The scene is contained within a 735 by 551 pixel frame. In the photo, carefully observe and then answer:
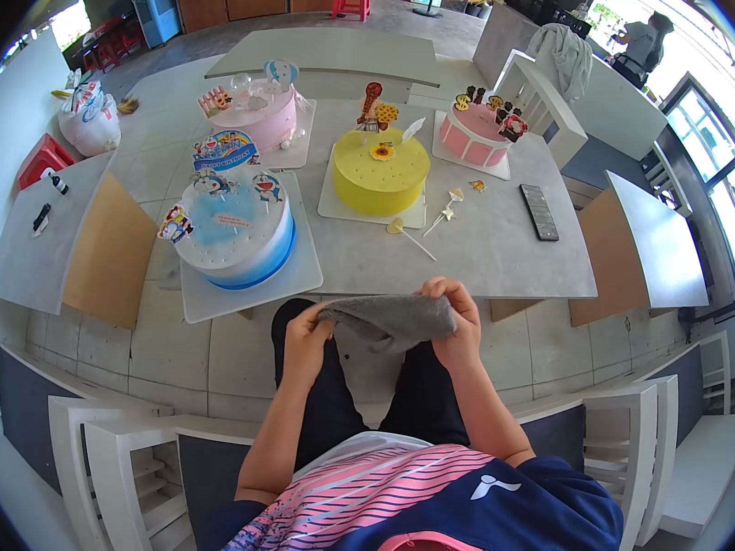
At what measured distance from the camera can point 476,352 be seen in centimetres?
29.3

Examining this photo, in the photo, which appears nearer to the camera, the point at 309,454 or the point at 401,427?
the point at 309,454

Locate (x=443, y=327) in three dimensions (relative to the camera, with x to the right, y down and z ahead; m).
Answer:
(0.078, 0.053, 0.278)

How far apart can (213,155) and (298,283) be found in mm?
268

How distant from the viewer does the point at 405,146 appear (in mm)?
505

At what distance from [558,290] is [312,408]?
1.852 ft

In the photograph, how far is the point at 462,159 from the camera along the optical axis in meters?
0.617

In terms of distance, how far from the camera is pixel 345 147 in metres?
0.494

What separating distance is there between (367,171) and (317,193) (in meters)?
0.124

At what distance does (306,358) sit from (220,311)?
0.227m

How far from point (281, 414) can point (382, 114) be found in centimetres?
51.5

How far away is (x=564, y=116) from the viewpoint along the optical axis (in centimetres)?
74.2

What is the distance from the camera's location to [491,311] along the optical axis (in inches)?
38.82

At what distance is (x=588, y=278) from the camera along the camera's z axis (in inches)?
21.58

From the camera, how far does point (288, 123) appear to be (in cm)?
54.3

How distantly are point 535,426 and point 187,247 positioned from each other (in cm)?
93.4

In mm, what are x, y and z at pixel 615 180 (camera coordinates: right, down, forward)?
(960, -385, 734)

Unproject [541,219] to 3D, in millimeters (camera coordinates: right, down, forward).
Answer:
(417, -138, 576)

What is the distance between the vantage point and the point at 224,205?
1.334 ft
